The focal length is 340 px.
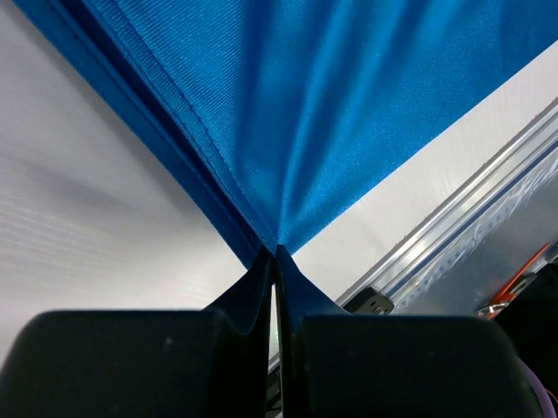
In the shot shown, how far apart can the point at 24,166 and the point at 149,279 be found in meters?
0.076

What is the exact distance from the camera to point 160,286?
16.9cm

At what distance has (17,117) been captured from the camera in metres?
0.095

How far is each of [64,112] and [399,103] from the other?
0.468ft

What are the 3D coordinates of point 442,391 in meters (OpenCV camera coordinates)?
(0.014, 0.016, 0.030)

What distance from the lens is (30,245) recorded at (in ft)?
0.396

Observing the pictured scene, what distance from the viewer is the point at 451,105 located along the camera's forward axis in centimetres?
19.2

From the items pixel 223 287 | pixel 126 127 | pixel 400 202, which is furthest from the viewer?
pixel 400 202

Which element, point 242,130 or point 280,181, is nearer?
point 242,130

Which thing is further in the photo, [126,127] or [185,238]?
[185,238]

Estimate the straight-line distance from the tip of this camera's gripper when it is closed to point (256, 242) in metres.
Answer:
0.011

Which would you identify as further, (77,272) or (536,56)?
(536,56)

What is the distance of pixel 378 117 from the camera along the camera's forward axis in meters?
0.166

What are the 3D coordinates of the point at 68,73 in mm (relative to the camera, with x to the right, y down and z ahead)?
(-59, -39, 95)

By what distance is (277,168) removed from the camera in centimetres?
14.7

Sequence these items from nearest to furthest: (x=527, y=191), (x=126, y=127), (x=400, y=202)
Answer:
(x=126, y=127) < (x=400, y=202) < (x=527, y=191)

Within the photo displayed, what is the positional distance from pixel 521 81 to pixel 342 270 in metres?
0.174

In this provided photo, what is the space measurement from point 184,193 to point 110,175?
3.0 cm

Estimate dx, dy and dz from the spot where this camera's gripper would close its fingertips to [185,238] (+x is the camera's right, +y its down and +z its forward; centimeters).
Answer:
(-4.0, -0.6, 0.7)

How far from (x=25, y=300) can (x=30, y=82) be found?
0.089m

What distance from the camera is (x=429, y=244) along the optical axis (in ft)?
1.021

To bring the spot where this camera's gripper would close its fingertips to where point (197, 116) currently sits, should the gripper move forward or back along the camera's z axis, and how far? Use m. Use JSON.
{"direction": "back", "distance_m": 0.030}

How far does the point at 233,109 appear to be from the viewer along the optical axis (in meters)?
0.124

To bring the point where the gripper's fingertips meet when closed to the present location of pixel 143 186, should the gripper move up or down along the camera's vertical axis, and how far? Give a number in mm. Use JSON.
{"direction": "up", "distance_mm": 27}

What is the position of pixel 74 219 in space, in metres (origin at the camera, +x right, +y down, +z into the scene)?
(-0.074, 0.003, 0.123)

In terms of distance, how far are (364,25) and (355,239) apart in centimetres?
14.2

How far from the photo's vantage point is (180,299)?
182 millimetres
